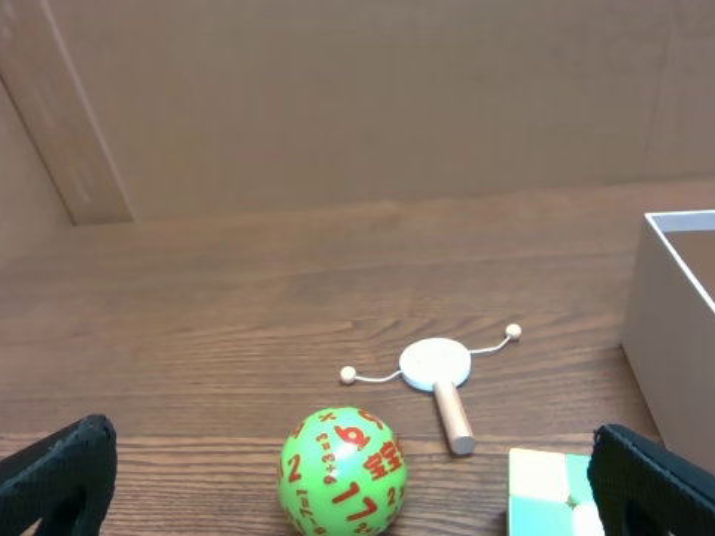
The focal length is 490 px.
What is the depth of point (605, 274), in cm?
41.9
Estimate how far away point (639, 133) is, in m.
0.541
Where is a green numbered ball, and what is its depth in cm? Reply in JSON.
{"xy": [341, 474], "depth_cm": 21.7}
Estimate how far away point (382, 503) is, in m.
0.221
